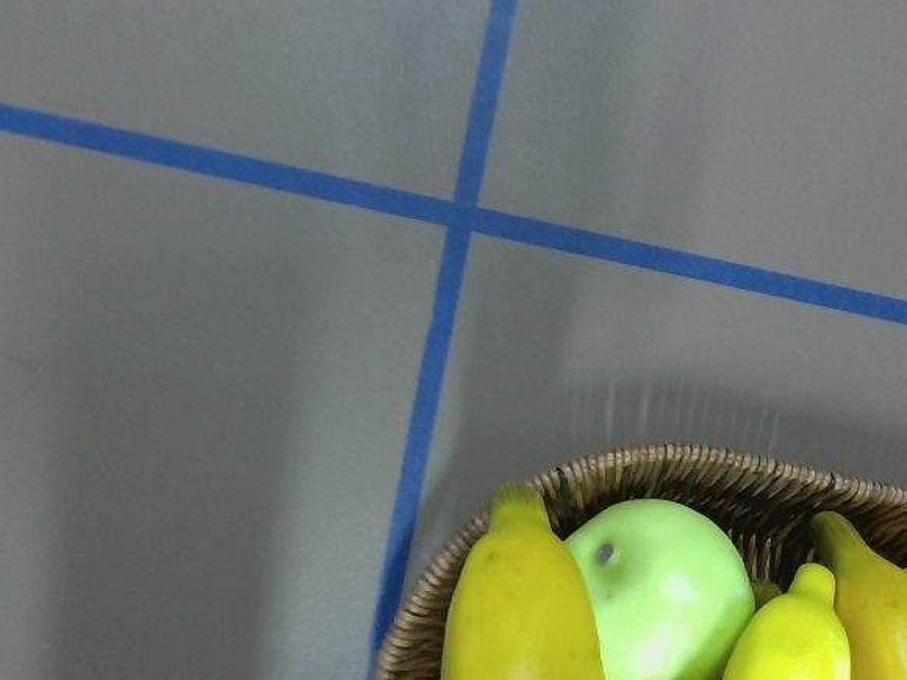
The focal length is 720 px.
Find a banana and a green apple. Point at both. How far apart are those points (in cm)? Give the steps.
Banana: pixel (521, 671), depth ≈ 14.8 cm
Green apple: pixel (668, 579), depth ≈ 19.5 cm
Gap across the image ≈ 4.4 cm
Depth gap = 19.5 - 14.8 = 4.7 cm
Distance = √(gap across the image² + depth gap²) = √(4.4² + 4.7²) = 6.4 cm
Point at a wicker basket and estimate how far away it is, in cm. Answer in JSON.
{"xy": [762, 499], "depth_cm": 26.2}
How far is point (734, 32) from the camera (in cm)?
30.9
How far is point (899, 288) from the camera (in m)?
0.323
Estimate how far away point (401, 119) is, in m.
0.300
